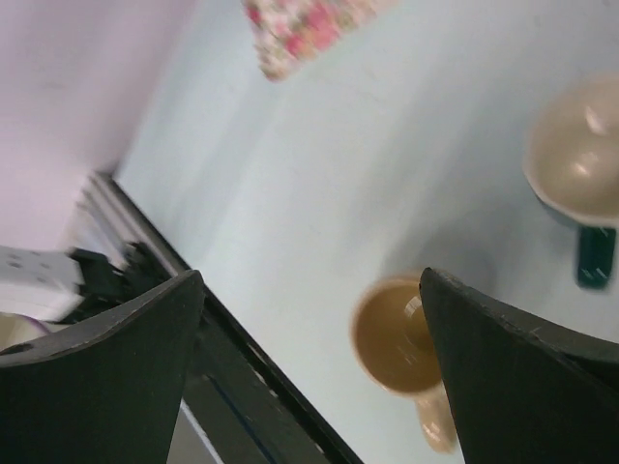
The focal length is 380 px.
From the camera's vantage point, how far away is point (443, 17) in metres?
0.371

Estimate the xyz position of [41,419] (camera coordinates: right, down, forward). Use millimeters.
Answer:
(-46, 31, 63)

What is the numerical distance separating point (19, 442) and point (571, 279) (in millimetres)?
339

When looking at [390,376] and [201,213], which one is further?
[201,213]

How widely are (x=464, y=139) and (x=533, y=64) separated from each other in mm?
82

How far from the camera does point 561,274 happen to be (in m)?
0.296

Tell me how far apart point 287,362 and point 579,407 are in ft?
1.277

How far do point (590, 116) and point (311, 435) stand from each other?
1.224 ft

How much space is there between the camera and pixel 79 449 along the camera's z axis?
75mm

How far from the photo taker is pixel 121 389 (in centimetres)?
8.8

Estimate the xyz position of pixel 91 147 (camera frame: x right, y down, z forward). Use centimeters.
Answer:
(-39.6, -15.5, 66.6)

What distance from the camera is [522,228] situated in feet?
1.029

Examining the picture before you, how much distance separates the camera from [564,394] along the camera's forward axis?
6.5 cm

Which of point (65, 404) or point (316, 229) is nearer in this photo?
point (65, 404)

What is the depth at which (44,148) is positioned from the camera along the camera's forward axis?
0.617 meters

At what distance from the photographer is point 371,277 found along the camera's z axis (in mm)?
381

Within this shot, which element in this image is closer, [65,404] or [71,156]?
[65,404]
